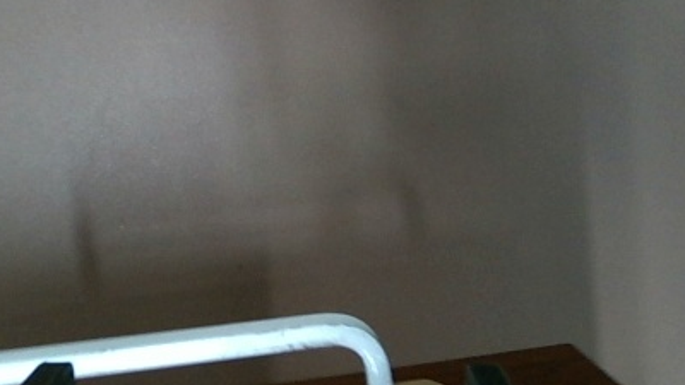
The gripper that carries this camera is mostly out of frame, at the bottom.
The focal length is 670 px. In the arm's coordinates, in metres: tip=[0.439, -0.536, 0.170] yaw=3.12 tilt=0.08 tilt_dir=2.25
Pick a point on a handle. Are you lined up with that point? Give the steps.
Handle: pixel (119, 360)
Where the gripper would land: (274, 198)
Error right in the image ≈ -0.052 m
Error up in the image ≈ -0.021 m
Image right, in the arm's axes = (cos(yaw), sin(yaw)) = (cos(3.12), sin(3.12)) = (-1.000, 0.022)
Image up, in the arm's axes = (-sin(yaw), cos(yaw)) = (-0.022, -1.000)
Move = error right · image right + error up · image up = -0.052 · (-1.000, 0.022) + (-0.021) · (-0.022, -1.000) = (0.052, 0.020) m
Target = tip + move = (0.439, -0.536) + (0.052, 0.020) = (0.491, -0.516) m
Length of the move = √(0.052² + 0.020²) = 0.056 m
Lined up (within 0.02 m)? 0.056 ≥ 0.02, so no
